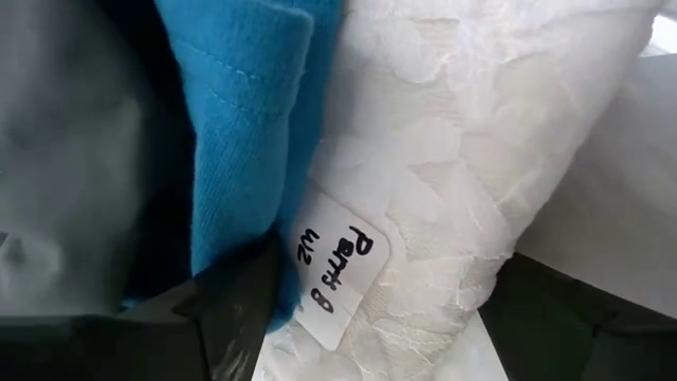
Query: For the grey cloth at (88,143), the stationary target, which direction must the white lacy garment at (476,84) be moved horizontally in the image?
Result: left
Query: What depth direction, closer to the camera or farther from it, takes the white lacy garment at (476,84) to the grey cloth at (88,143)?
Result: farther
